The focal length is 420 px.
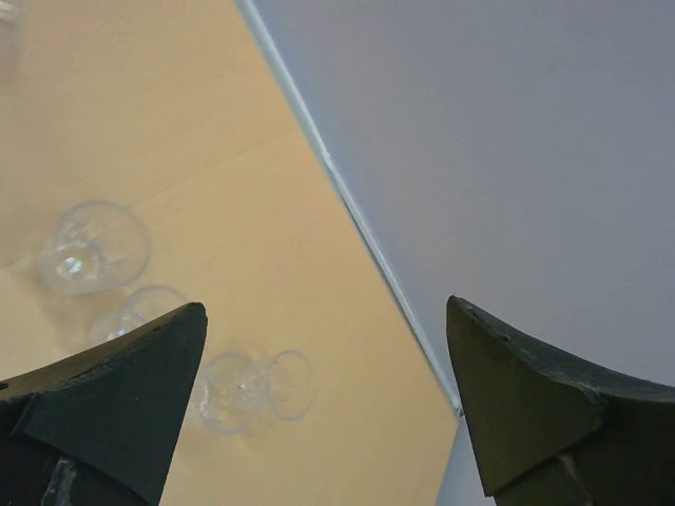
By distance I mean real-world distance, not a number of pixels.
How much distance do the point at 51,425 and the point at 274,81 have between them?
61.5 cm

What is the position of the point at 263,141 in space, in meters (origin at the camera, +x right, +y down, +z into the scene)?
(-0.102, -0.153, 0.557)

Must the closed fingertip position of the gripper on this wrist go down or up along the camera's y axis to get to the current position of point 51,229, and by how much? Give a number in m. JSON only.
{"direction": "up", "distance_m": 0.041}

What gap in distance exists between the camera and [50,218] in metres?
0.33

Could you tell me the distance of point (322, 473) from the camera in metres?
0.48

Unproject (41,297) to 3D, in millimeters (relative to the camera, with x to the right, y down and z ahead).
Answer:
(-227, 32, 314)

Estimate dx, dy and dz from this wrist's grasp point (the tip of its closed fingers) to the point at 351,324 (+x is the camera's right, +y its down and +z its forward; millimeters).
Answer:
(23, 78, 450)

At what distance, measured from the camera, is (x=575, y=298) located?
1.934 feet

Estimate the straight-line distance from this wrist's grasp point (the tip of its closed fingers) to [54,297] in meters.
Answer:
0.28

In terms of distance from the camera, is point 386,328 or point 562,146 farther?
point 386,328

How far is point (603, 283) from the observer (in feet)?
1.83

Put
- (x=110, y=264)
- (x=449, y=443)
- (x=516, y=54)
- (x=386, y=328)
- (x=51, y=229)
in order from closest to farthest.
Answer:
(x=51, y=229)
(x=110, y=264)
(x=516, y=54)
(x=386, y=328)
(x=449, y=443)

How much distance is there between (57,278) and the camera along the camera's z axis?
325 millimetres

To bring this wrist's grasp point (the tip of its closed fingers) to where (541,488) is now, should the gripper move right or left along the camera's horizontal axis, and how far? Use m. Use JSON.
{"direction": "right", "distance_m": 0.045}

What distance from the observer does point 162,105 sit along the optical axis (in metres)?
0.45

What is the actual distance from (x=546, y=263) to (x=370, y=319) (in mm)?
264

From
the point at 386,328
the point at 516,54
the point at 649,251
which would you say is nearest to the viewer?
the point at 516,54

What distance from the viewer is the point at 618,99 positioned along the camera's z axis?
44.8 centimetres

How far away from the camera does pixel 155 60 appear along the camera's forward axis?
45.5cm

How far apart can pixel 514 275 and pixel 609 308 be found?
0.13 metres

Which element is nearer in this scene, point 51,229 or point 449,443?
point 51,229

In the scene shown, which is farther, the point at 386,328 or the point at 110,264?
the point at 386,328

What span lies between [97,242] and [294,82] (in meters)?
0.38

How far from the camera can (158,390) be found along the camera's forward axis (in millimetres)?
110

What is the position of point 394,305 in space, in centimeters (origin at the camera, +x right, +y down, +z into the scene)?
(9.4, 8.3, 70.7)

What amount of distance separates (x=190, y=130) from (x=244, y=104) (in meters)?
0.11

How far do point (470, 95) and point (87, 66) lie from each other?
0.42m
